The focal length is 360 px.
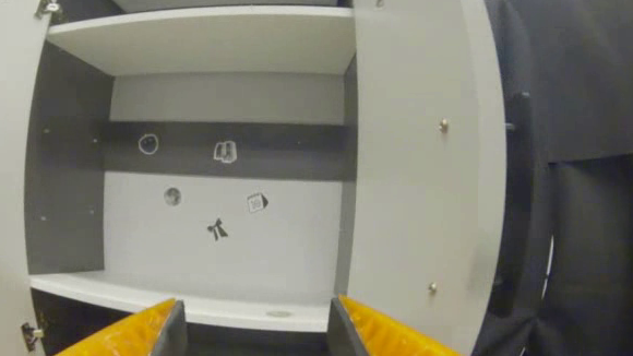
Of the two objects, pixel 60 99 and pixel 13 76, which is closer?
pixel 13 76

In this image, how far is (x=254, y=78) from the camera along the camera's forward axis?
65.2 centimetres

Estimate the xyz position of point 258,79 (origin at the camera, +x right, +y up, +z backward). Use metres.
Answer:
(-0.110, 0.220, -0.652)

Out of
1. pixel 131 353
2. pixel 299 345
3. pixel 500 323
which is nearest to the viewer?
pixel 131 353

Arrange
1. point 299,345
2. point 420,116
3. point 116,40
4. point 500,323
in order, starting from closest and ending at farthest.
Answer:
point 420,116
point 116,40
point 299,345
point 500,323

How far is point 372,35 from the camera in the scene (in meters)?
0.329

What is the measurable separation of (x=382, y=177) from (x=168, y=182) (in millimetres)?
509

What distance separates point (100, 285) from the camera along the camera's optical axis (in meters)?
0.462

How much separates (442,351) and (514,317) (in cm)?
115.3

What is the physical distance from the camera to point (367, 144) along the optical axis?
366 mm

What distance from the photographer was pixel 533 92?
3.151ft

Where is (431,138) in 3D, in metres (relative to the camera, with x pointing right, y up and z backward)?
(0.069, 0.026, -0.199)

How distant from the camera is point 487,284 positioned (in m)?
0.143

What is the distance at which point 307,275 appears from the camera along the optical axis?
66.9cm

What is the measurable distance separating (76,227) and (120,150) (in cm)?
21.4

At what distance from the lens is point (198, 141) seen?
2.172 feet

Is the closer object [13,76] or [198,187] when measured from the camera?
[13,76]

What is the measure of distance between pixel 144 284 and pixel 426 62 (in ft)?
2.085

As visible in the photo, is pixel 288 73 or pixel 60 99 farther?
pixel 288 73

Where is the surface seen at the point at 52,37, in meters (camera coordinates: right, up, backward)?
(-0.407, 0.256, -0.394)

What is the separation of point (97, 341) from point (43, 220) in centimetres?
51.5

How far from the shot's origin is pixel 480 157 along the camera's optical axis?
0.473 feet

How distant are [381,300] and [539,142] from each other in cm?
96.9
